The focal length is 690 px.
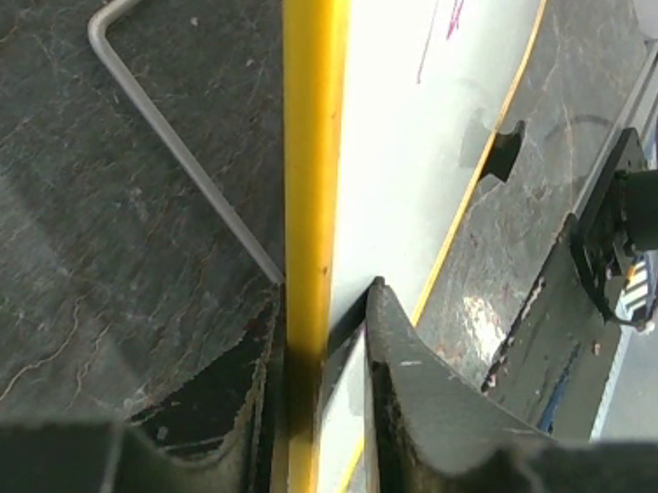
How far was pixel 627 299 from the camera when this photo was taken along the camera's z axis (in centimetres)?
52.3

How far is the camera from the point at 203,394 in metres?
0.092

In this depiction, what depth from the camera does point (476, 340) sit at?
0.354 metres

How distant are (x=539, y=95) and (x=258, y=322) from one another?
38.2 cm

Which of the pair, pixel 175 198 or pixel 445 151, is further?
pixel 175 198

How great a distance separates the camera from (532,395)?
0.395 m

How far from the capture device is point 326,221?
0.091 metres

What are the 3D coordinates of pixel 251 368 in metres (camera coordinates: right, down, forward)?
(-0.011, 0.018, 0.102)

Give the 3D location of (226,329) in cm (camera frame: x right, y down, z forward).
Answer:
(-3.3, 2.7, 22.5)

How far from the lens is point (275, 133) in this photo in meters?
0.252

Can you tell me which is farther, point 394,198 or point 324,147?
point 394,198

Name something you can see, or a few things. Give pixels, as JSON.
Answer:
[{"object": "wire stand", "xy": [154, 118]}]

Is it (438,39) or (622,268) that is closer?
(438,39)

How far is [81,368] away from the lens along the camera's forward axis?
184 mm

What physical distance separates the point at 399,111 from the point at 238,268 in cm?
13.0

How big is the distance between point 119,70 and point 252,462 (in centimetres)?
15.4

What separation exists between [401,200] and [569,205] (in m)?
0.369

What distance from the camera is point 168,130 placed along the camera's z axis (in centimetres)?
21.3
